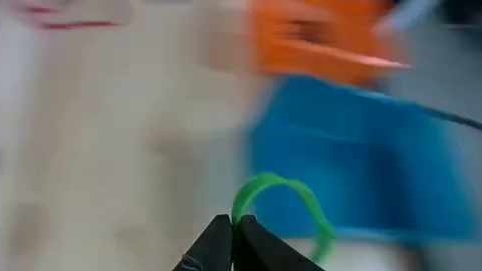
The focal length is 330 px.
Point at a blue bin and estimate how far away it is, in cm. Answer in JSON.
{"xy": [347, 139], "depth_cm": 34.3}
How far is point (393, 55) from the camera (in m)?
0.335
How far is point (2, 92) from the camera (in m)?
0.228
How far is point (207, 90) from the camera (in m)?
0.299
